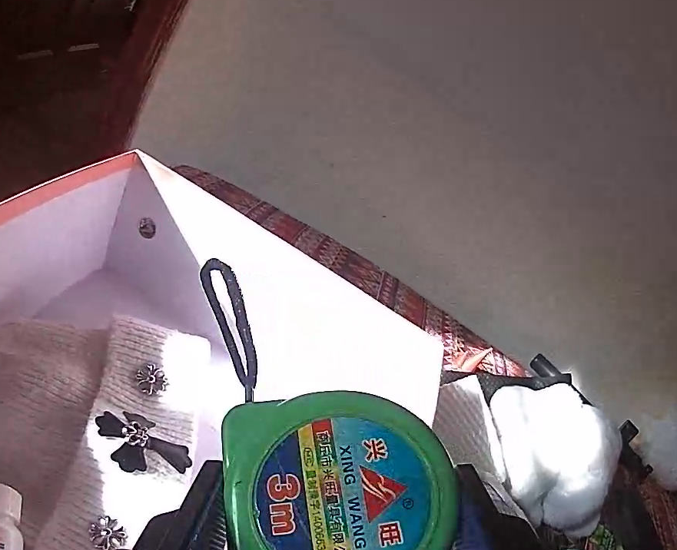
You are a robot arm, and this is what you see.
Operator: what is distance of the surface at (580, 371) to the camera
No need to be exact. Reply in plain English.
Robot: 83 centimetres or so.
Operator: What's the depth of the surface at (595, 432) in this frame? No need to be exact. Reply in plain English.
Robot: Approximately 45 centimetres.
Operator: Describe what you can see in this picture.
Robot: A green tape measure with a colorful label and a black wrist strap is at the bottom, between dark gripper jaws. Behind it is an open white box with a reddish edge, with pale ribbed knit fabric decorated with dark metal ornaments at the left. A red patterned fabric, a fluffy white item and a plain pale wall or surface are also visible.
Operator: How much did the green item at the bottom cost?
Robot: I can't tell its price from the photo.
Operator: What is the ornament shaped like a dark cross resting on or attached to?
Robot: The pale ribbed knit fabric
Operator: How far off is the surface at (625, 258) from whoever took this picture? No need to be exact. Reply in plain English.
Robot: Roughly 73 centimetres from the viewpoint.
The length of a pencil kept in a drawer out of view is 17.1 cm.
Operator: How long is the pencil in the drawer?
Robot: The pencil is 17.1 cm long.
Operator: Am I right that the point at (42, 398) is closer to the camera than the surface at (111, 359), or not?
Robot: Yes.
